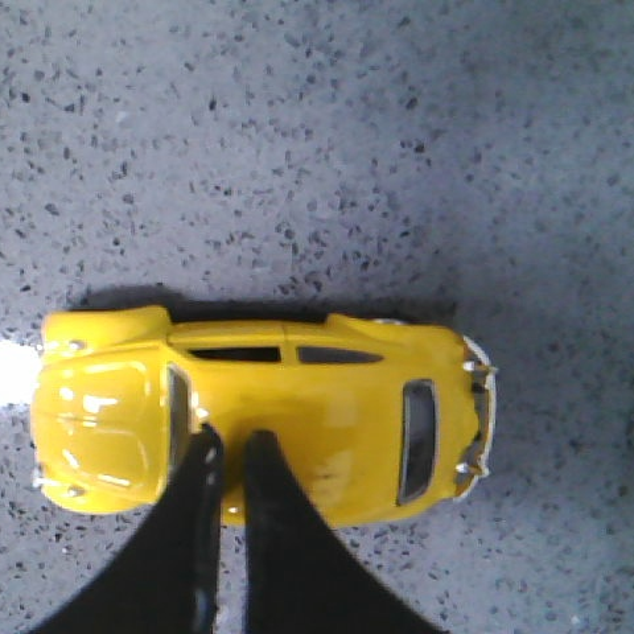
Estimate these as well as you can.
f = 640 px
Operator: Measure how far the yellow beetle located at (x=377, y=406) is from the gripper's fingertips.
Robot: 35 millimetres
